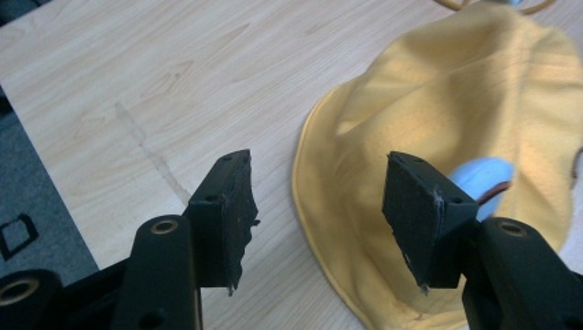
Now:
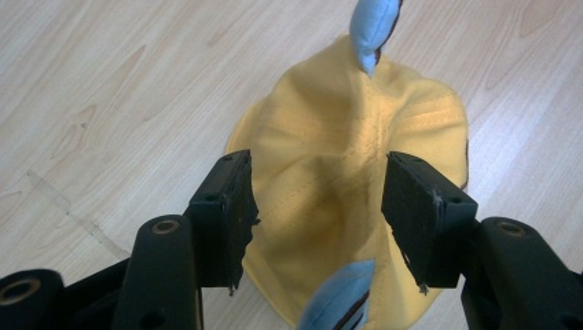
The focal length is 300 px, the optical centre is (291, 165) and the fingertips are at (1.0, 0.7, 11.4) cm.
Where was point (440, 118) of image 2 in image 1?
[566, 75]
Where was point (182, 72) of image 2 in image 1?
[277, 49]
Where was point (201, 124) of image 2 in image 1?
[286, 93]
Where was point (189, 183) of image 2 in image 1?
[264, 141]
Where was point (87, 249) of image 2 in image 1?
[149, 181]
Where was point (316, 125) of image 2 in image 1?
[432, 72]
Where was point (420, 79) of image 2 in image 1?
[555, 27]
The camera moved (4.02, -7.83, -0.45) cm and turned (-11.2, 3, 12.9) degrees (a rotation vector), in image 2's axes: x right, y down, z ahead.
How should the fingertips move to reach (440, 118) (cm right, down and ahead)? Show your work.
Same point in image 1: (566, 75)
Lens distortion: small
Corrected for the turn = (566, 75) rotated by (11.2, -3, -12.9) degrees = (530, -51)
Shift in y = -51 - 118 = -169 px
Pixels from centre = -51 - 165 = -216 px
Depth = (focal length * move down - pixels from centre * move ahead) / shift = (300 * (-7.83) - (-216) * (-0.45)) / (-169) = (-2349 - 97.2) / (-169) = -2446.2 / (-169) = 14.5 cm
Right of the camera = (x - centre x) * depth / focal length = (440 - 291) * 14.5 / 300 = 7.2 cm
Down from the camera = (y - centre y) * depth / focal length = (118 - 165) * 14.5 / 300 = -2.3 cm
From the fingertips = (right, down, depth) - fingertips = (7.2, -2.3, 14.5) - (1.0, 0.7, 11.4) = (6.2, -3.0, 3.1) cm
Between the fingers? no
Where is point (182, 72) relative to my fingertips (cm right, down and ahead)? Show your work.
Same point in image 1: (277, 49)
Lens distortion: small
Corrected for the turn = (277, 49) rotated by (11.2, -3, -12.9) degrees = (224, -17)
Shift in y = -17 - 72 = -89 px
Pixels from centre = -17 - 165 = -182 px
Depth = (focal length * move down - pixels from centre * move ahead) / shift = (300 * (-7.83) - (-182) * (-0.45)) / (-89) = (-2349 - 81.9) / (-89) = -2430.9 / (-89) = 27.3 cm
Right of the camera ~ -10.0 cm
Down from the camera ~ -8.6 cm
From the fingertips = (right, down, depth) - fingertips = (-10.0, -8.6, 27.3) - (1.0, 0.7, 11.4) = (-11.0, -9.3, 15.9) cm
Between the fingers? no
